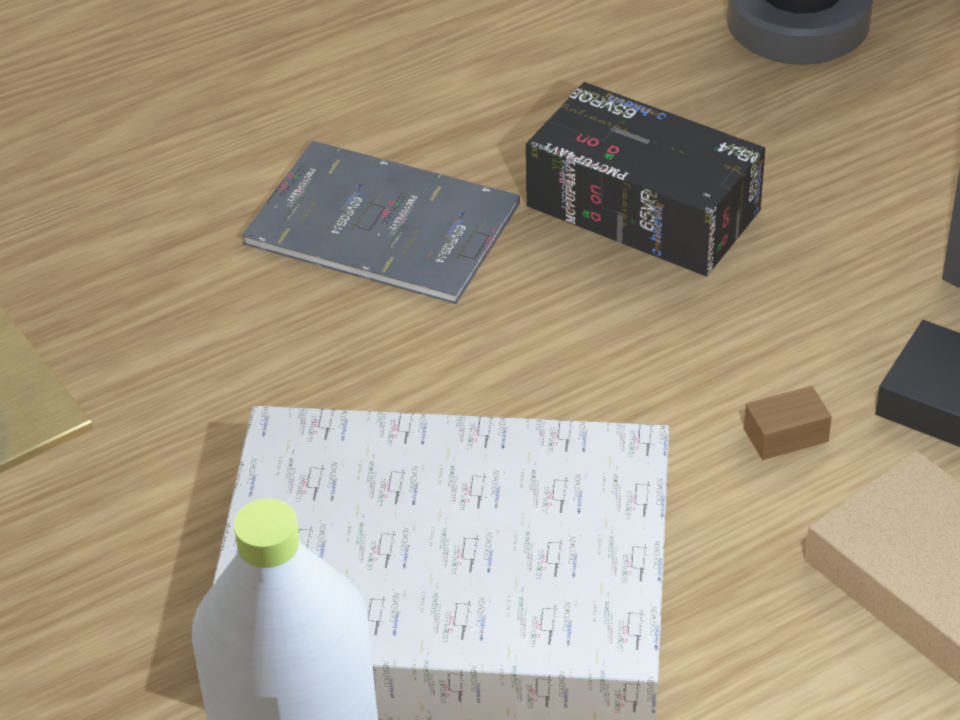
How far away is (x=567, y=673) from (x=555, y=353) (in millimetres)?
324

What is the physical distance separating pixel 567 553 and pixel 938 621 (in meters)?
0.228

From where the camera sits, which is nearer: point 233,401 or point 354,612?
point 354,612

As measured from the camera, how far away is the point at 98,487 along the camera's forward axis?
4.997ft

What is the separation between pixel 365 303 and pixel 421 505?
0.827ft

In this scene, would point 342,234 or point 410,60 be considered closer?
point 342,234

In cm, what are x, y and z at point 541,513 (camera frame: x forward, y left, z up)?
(142.5, -3.8, -9.6)

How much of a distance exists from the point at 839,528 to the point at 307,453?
1.118 ft

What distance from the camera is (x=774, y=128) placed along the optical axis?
5.804 ft

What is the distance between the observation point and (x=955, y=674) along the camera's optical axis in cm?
138.9

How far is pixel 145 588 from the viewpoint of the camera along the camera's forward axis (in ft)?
4.792

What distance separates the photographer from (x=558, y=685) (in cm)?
134.2

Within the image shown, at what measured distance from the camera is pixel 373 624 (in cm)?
136.6

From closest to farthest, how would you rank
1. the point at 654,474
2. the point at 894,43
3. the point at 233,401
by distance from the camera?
the point at 654,474, the point at 233,401, the point at 894,43

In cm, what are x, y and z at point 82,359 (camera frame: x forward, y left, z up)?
(160.9, 28.0, 0.0)

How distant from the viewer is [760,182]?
1677 mm

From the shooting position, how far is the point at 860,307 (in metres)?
1.626
